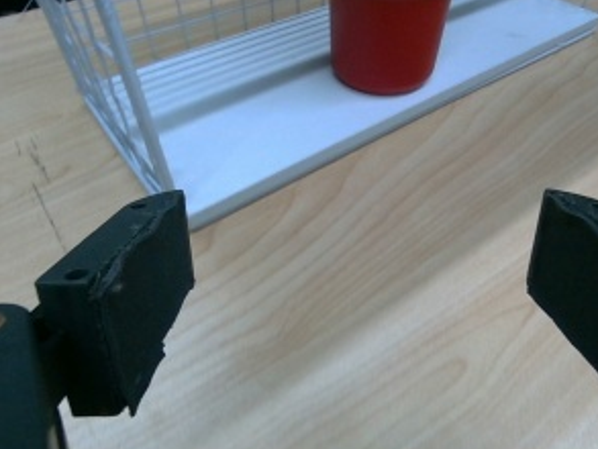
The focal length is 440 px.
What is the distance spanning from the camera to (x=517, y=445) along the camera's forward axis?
16.9cm

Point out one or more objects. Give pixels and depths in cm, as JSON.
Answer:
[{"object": "cup", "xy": [388, 33], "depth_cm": 27.5}]

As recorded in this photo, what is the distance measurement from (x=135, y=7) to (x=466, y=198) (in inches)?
15.41

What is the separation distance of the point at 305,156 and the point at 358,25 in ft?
0.305

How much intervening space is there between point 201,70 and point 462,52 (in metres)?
0.202

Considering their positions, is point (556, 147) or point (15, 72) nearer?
point (556, 147)

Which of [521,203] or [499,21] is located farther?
[499,21]

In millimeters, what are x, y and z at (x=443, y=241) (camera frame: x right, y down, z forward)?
(79, 9, 236)

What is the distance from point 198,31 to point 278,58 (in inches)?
4.83

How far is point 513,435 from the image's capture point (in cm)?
17.1

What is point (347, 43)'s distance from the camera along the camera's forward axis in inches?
11.52

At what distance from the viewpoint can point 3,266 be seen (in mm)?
246

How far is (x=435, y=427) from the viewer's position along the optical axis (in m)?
0.175

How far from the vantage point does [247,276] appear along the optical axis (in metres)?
0.228

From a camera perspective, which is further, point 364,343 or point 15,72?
point 15,72

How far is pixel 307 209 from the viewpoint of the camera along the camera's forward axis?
256 mm

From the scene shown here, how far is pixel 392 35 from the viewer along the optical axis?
276 millimetres

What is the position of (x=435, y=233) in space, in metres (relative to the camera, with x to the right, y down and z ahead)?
(0.076, 0.005, 0.239)
